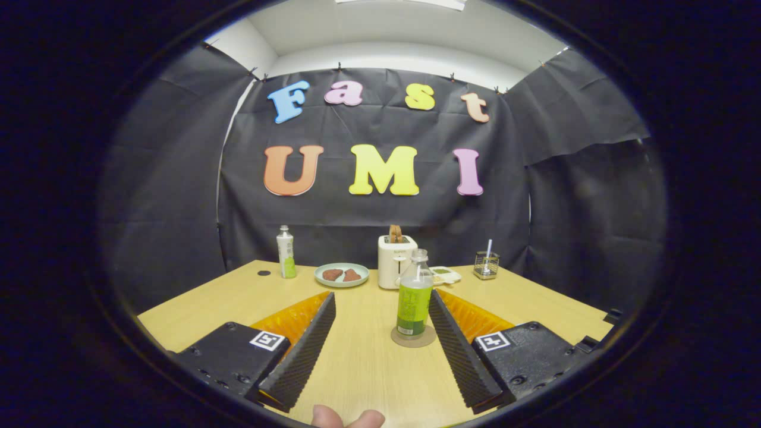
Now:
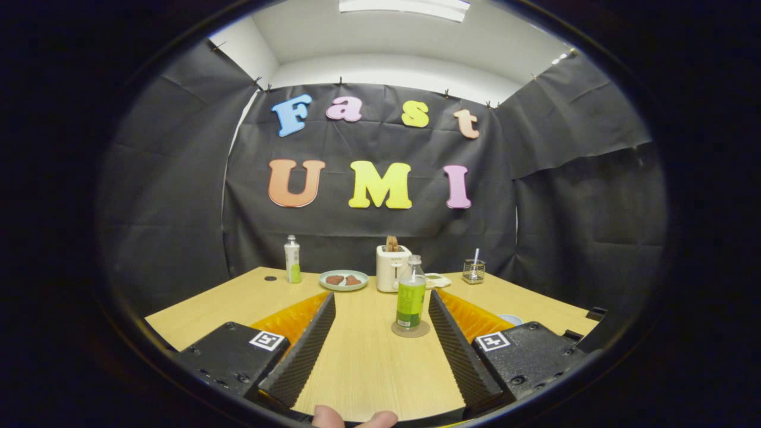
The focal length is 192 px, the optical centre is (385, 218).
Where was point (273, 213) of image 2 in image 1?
[269, 203]
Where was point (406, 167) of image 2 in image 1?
[412, 151]
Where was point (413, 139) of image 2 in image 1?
[418, 122]
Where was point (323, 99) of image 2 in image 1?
[321, 85]
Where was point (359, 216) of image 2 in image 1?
[360, 203]
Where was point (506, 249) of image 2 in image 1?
[519, 240]
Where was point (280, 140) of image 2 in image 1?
[277, 127]
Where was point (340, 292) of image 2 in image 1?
[338, 289]
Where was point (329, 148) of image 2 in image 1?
[327, 133]
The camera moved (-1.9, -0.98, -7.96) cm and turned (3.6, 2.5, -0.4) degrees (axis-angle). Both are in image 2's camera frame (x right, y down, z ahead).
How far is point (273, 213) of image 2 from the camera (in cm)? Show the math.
Same point in image 1: (269, 203)
Lens distortion: too large to triangulate
Estimated depth ≈ 83.2 cm
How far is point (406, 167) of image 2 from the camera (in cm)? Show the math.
Same point in image 1: (412, 151)
Lens distortion: too large to triangulate
Estimated depth ≈ 98.6 cm
